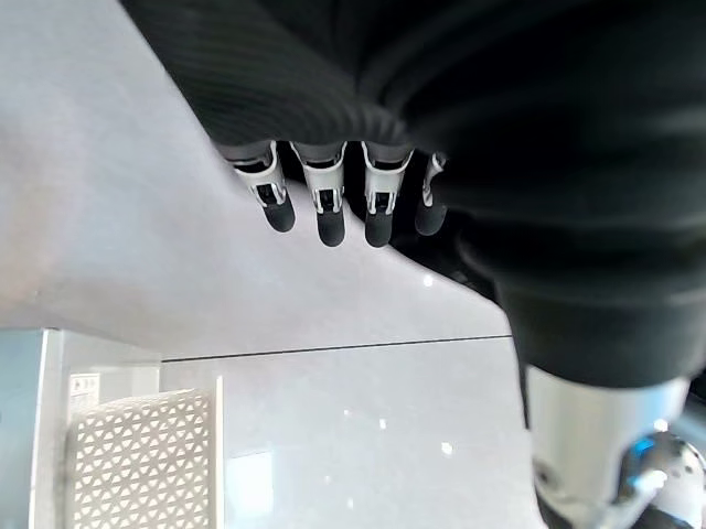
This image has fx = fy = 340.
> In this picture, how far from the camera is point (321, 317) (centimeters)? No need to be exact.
76 centimetres, roughly.
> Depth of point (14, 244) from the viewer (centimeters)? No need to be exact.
I'd estimate 62 centimetres.
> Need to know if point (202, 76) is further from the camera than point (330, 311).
no
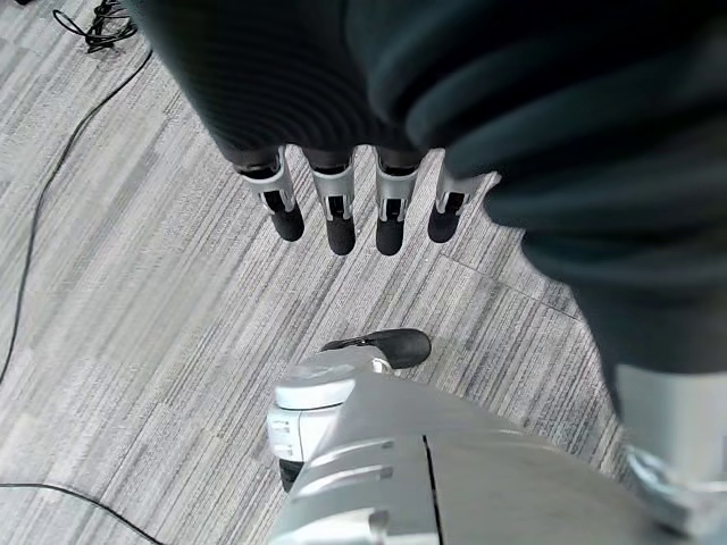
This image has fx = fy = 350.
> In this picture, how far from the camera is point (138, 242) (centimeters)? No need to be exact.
63 centimetres, roughly.
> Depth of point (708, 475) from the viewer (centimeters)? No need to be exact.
I'd estimate 8 centimetres.
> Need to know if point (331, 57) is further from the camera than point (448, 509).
no
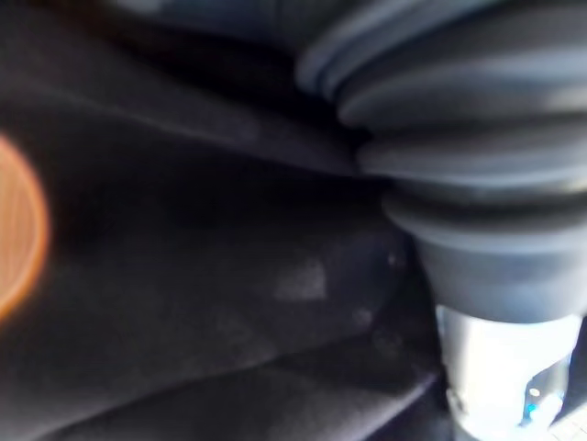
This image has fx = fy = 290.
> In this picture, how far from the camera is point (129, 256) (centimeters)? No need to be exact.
7 centimetres, roughly.
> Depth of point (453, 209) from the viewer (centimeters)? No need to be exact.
I'd estimate 6 centimetres.
